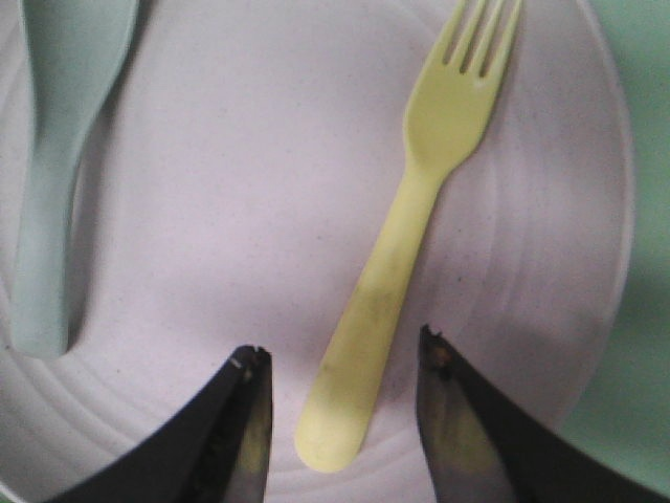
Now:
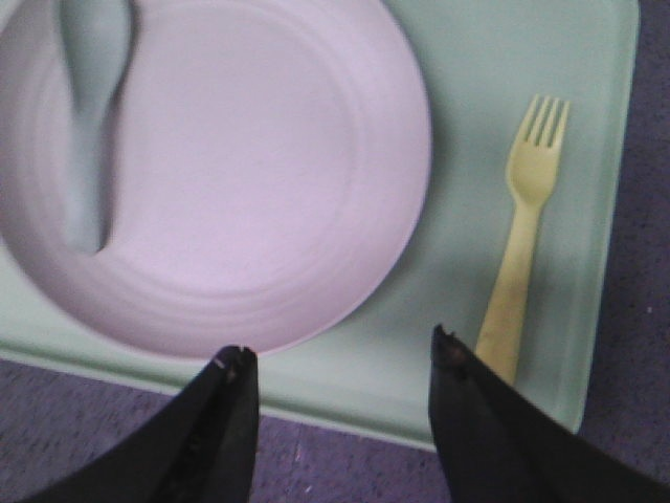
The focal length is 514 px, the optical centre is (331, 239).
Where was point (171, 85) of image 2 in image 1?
[155, 124]
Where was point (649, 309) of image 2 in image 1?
out of view
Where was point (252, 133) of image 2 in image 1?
[289, 212]
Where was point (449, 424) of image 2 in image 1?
on the gripper
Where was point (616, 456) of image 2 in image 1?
out of view
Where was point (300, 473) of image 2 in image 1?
out of view
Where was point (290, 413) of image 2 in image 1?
out of view
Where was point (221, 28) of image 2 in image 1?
[240, 26]
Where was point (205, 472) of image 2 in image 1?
on the gripper
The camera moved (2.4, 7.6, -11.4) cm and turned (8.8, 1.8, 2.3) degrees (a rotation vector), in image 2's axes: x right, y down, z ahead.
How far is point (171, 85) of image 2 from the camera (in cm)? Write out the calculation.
In image 1: (155, 124)
Lens distortion: small
Corrected for the turn = (155, 124) rotated by (-8.8, -1.8, -2.3) degrees = (138, 211)
Shift in y = 211 - 85 = 126 px
Pixels from centre = 211 - 239 = -28 px
Depth = (focal length * move down - pixels from centre * move ahead) / shift = (514 * 7.6 - (-28) * (-11.4)) / 126 = (3906.4 - 319.2) / 126 = 3587.2 / 126 = 28.5 cm
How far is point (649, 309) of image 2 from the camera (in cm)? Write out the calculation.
In image 1: out of view, so can't triangulate
Depth: about 27.2 cm
